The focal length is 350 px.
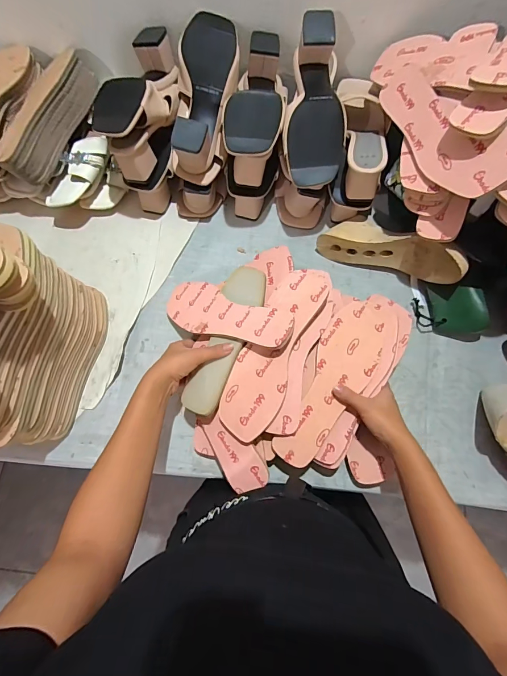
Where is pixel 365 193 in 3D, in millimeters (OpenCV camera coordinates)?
(177, -228, 553)

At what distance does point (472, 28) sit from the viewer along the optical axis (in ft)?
1.594

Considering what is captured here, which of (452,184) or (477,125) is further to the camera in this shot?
(452,184)

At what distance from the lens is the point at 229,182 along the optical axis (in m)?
0.586

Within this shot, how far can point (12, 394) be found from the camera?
0.419 meters

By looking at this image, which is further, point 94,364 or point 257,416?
point 94,364

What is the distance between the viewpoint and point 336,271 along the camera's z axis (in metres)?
0.623

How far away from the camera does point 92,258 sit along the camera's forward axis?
2.083 feet

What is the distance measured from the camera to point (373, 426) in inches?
17.70

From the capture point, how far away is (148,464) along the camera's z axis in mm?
411

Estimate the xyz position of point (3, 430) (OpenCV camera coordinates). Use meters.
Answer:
(-0.299, 0.110, 0.418)

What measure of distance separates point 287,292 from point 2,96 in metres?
0.575

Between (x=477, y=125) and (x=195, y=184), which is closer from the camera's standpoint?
(x=477, y=125)

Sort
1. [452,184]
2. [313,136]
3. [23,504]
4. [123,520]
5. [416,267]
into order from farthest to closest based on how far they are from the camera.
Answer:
[23,504] > [416,267] > [313,136] > [452,184] > [123,520]

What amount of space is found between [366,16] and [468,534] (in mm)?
732

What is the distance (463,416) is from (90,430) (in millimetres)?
578

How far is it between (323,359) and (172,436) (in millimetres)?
264

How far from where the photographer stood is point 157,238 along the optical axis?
2.126 feet

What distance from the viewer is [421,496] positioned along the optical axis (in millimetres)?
400

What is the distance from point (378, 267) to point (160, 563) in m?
0.552

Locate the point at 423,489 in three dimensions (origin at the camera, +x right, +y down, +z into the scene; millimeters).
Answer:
(194, 174, 400)

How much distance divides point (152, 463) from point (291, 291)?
293 mm

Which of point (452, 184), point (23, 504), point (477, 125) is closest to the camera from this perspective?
point (477, 125)
